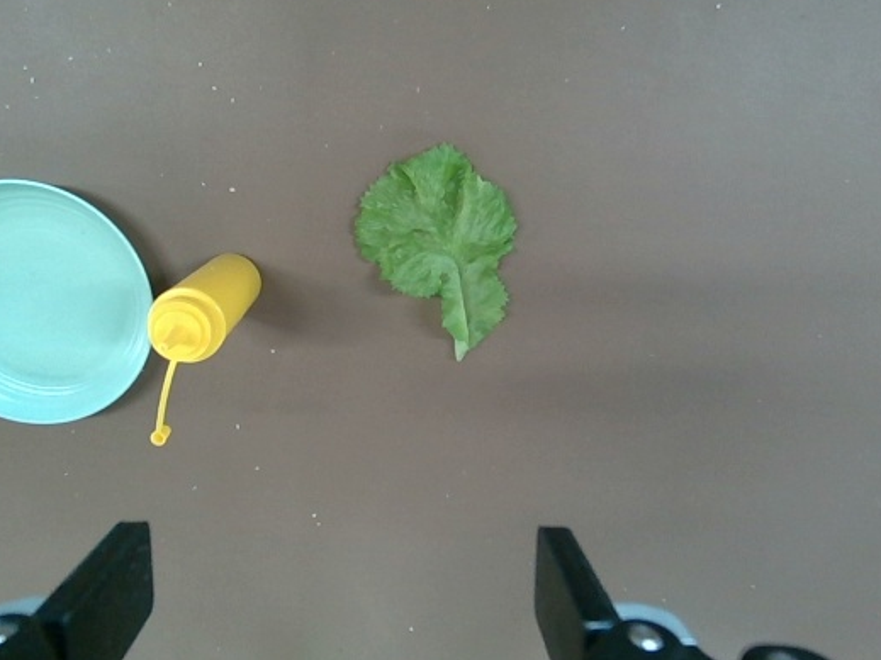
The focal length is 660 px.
Does pointing the jaws straight at the yellow squeeze bottle seen at (206, 307) require an upward or a downward shift in the gripper camera image?
Answer:
up
Does pointing the jaws straight at the green lettuce leaf seen at (440, 231) require an upward or a downward shift in the gripper camera image?
Answer:
up
What is the projected distance from the fingertips to the green lettuce leaf seen at (440, 231) along the approach direction?
Answer:
approximately 365 mm
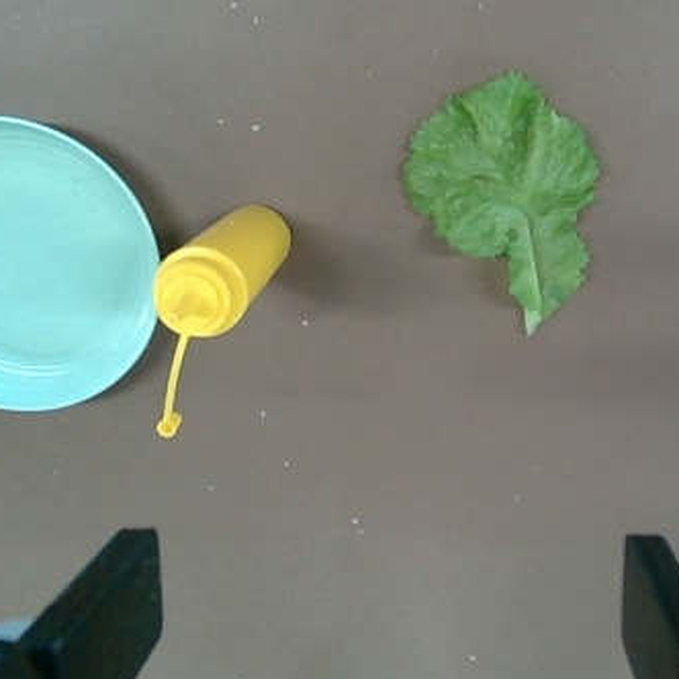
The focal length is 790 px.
Does pointing the jaws straight at the yellow squeeze bottle seen at (217, 277) require an upward or a downward shift in the gripper camera image?
Answer:
up
Does pointing the jaws straight at the green lettuce leaf seen at (508, 187) require an upward or a downward shift in the gripper camera image?
Answer:
up
What is the projected distance from the fingertips to the yellow squeeze bottle seen at (217, 277) along the approach direction?
Answer:
approximately 229 mm
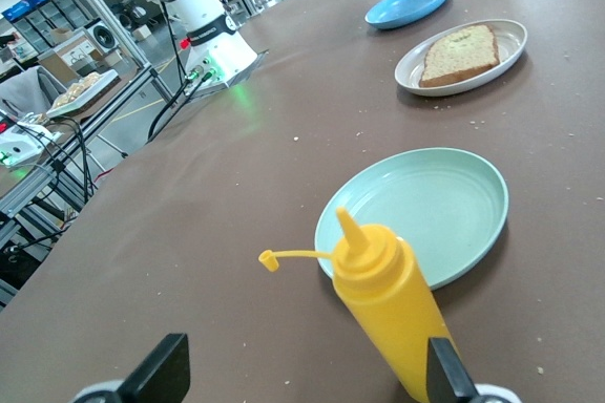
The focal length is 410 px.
Does pointing the jaws straight at the mint-green plate seen at (420, 208) require an upward or a downward shift in the gripper camera image?
Answer:
up
What is the projected distance from the fingertips to the yellow mustard bottle seen at (389, 312) along the approach direction?
Answer:
approximately 48 mm
